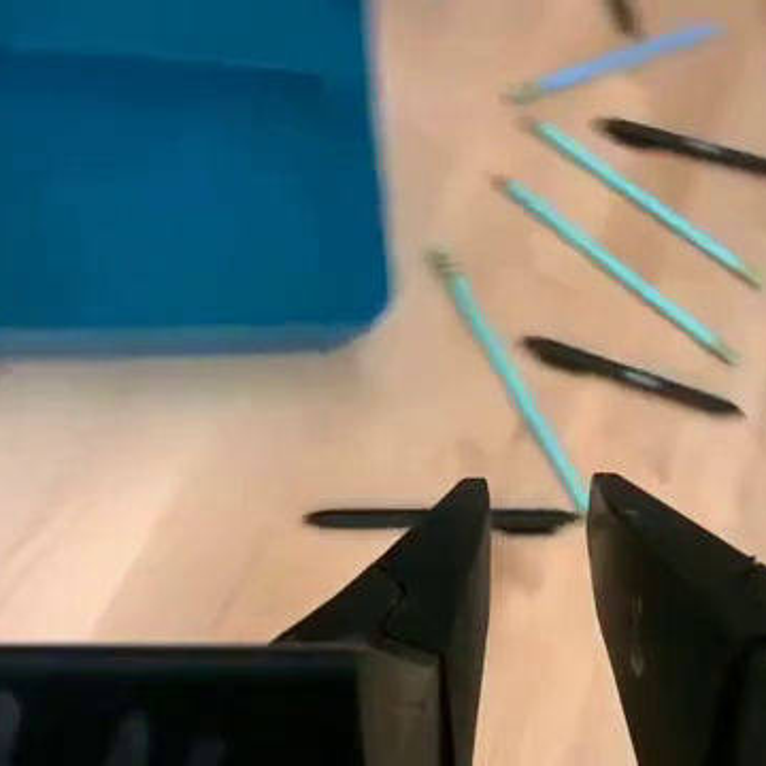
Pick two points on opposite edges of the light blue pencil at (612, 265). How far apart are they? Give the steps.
Real span ≈ 18.8 cm
Edge pixels: (500, 178), (737, 362)
Span in the image = √((737 − 500)² + (362 − 178)²) = 300 px
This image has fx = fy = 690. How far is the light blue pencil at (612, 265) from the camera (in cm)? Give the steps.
Depth = focal length × real span / span in the image = 690 × 18.8 / 300 = 43.2 cm
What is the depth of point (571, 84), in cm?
44.9
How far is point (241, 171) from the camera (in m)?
0.37
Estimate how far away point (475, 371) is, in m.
0.39
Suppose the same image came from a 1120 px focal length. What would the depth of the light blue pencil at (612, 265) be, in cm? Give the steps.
Depth = focal length × real span / span in the image = 1120 × 18.8 / 300 = 70.2 cm
